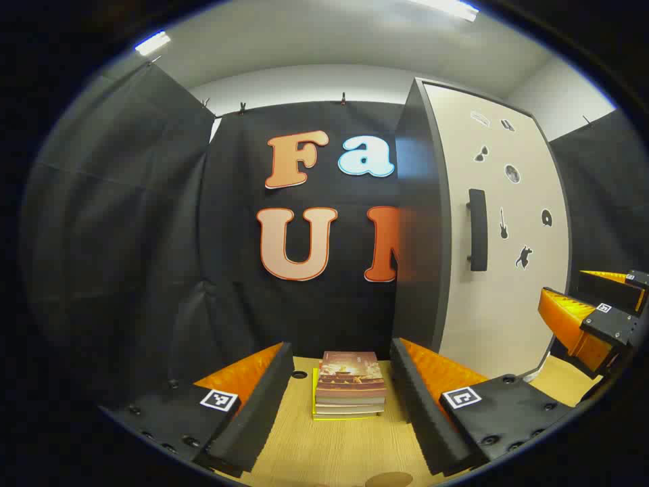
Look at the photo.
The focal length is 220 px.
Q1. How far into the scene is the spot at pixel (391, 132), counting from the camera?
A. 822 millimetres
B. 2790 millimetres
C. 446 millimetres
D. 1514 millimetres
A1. A. 822 millimetres

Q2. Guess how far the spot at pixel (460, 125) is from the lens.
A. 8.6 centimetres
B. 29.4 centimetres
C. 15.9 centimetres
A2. B. 29.4 centimetres

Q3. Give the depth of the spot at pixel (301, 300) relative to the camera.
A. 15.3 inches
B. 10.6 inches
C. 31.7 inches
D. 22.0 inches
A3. C. 31.7 inches

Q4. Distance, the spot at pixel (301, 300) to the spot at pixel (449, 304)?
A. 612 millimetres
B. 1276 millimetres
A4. A. 612 millimetres

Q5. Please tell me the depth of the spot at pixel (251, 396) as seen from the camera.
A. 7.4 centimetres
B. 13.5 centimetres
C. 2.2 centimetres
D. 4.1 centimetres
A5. A. 7.4 centimetres

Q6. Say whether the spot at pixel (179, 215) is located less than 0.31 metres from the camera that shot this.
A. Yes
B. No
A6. B. No

